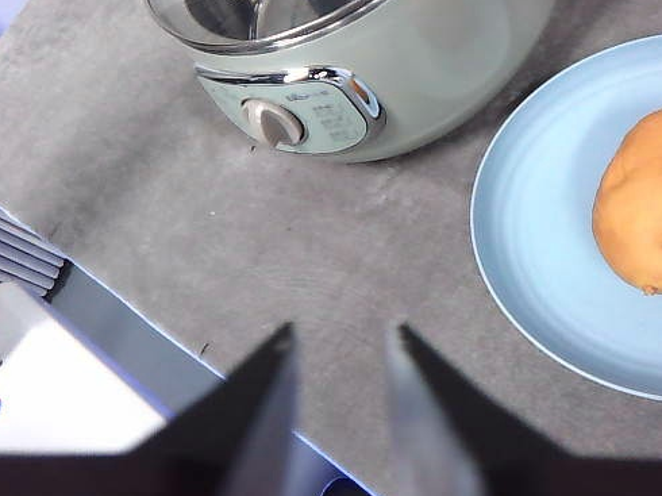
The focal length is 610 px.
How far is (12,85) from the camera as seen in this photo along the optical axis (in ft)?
2.280

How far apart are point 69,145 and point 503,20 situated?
44.0 centimetres

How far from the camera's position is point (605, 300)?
31.2cm

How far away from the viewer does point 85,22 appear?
679 millimetres

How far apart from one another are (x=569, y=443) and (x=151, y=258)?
0.327 metres

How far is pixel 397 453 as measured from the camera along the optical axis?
0.337 metres

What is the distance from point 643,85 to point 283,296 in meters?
0.255

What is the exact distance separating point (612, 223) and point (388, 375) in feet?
0.492

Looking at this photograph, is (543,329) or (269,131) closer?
(543,329)

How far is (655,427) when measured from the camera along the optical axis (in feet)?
0.938

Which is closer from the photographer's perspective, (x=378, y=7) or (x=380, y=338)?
(x=378, y=7)

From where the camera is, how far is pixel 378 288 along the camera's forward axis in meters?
0.381

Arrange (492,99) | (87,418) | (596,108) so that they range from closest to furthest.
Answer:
(596,108) → (492,99) → (87,418)

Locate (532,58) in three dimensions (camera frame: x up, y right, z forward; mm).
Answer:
(124, 132, 392)

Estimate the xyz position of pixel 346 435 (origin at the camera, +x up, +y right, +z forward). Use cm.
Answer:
(-10.7, 0.9, 35.4)

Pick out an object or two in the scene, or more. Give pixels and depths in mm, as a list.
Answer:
- plate [537,234]: 341 mm
- steamer [443,46]: 319 mm

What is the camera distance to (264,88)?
0.335m

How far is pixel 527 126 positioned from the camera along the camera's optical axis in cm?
35.6
